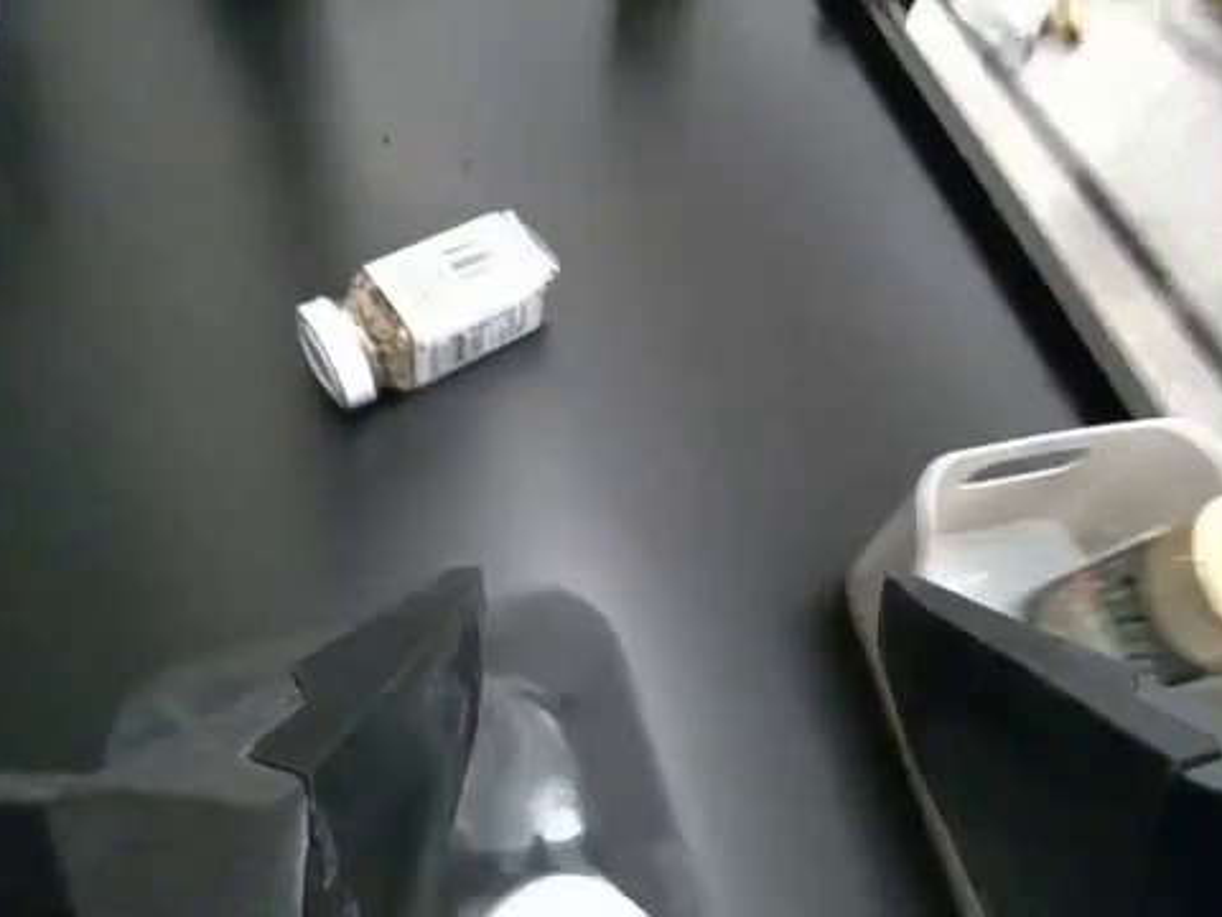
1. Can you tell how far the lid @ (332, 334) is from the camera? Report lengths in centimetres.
33.5 centimetres
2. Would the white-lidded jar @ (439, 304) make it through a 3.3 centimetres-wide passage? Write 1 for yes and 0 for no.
0
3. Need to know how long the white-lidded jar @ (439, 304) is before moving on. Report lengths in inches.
4.5 inches
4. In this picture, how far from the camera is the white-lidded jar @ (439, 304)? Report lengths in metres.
0.339 metres
